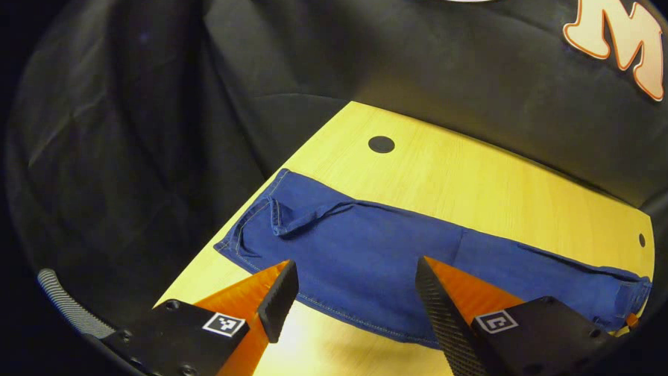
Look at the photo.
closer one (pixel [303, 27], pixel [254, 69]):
Pixel [303, 27].
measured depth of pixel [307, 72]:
52.8 cm.
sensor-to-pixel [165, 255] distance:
61.2 cm.
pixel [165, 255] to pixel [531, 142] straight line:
106.1 cm.
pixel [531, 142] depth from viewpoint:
35.8 cm.
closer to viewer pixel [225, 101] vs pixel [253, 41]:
Pixel [253, 41].
